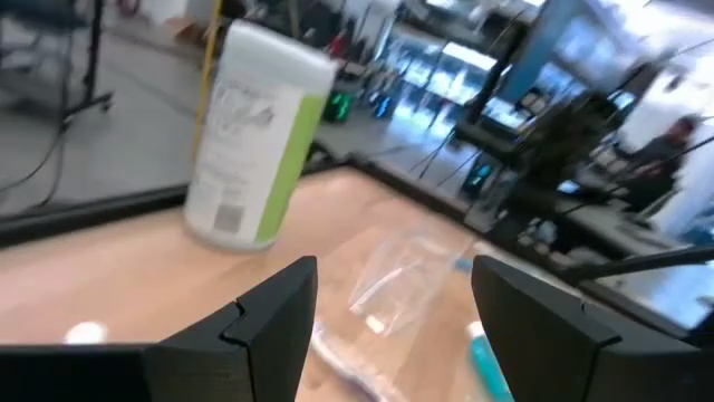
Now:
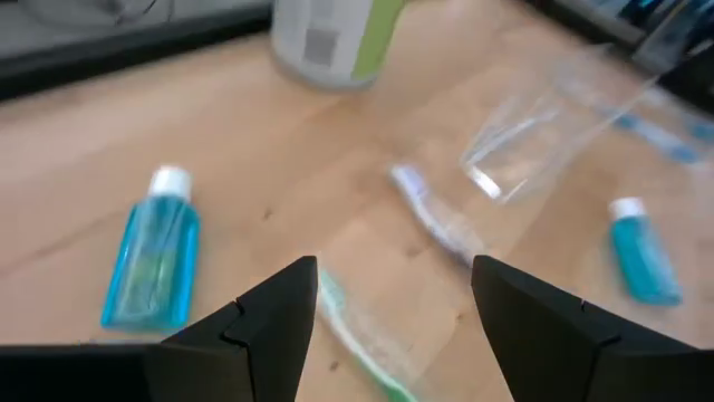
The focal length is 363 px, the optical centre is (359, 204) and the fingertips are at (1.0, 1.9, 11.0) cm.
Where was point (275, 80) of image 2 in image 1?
[185, 246]
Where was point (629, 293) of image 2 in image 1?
[492, 397]
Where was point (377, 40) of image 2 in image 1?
[275, 213]
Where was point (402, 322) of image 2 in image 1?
out of view
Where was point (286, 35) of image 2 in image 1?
[198, 208]
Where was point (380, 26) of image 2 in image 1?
[278, 202]
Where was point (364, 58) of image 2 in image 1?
[265, 226]
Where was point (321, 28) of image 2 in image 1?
[230, 203]
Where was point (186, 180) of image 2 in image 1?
[107, 330]
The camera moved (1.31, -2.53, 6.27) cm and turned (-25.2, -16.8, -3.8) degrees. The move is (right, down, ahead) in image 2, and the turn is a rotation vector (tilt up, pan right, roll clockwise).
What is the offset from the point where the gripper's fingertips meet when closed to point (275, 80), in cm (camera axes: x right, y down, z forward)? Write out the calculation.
Match in image 1: (185, 246)
Lens distortion: small
Corrected for the turn = (185, 246) rotated by (25.2, 16.8, 3.8) degrees = (302, 76)
Shift in x = 302 - 275 = 27 px
Pixels from centre = 302 - 359 = -57 px
Depth = (focal length * move right - pixels from centre * move ahead) / shift = (363 * 1.31 - (-57) * 6.27) / 27 = (475.53 - (-357.39)) / 27 = 832.92 / 27 = 30.8 cm
Right of the camera ≈ -7.3 cm
Down from the camera ≈ -10.6 cm
Offset = (right, down, depth) - fingertips = (-7.3, -10.6, 30.8) - (1.0, 1.9, 11.0) = (-8.3, -12.5, 19.8) cm
Would the fingertips close on that exact spot? no
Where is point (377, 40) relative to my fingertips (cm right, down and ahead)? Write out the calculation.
Match in image 1: (275, 213)
Lens distortion: small
Corrected for the turn = (275, 213) rotated by (25.2, 16.8, 3.8) degrees = (387, 42)
Shift in x = 387 - 377 = 10 px
Pixels from centre = 387 - 359 = 28 px
Depth = (focal length * move right - pixels from centre * move ahead) / shift = (363 * 1.31 - 28 * 6.27) / 10 = (475.53 - 175.56) / 10 = 299.97 / 10 = 30.0 cm
Right of the camera = (x - centre x) * depth / focal length = (377 - 359) * 30.0 / 363 = 1.5 cm
Down from the camera = (y - centre y) * depth / focal length = (40 - 204) * 30.0 / 363 = -13.6 cm
Offset = (right, down, depth) - fingertips = (1.5, -13.6, 30.0) - (1.0, 1.9, 11.0) = (0.5, -15.5, 19.0) cm
Would the fingertips close on that exact spot? no
